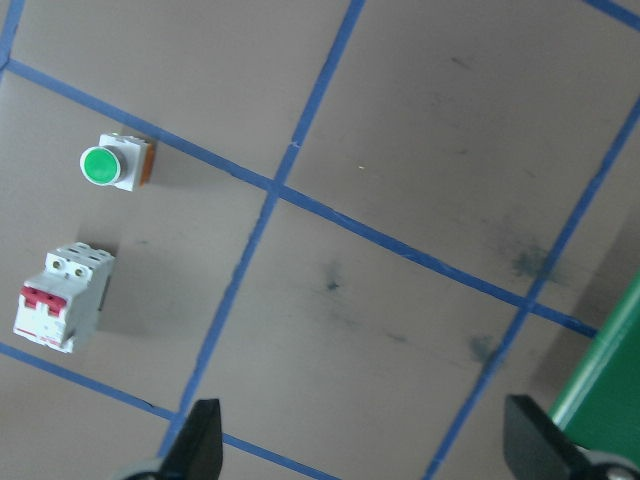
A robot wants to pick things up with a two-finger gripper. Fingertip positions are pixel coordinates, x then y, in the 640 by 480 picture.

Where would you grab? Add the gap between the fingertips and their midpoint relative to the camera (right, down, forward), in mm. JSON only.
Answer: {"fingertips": [[26, 272], [102, 320]], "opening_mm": 69, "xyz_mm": [-208, 48, 368]}

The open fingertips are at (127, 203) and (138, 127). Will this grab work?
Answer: Yes

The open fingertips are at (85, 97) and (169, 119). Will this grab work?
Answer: No

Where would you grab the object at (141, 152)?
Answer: [[80, 150], [159, 168]]

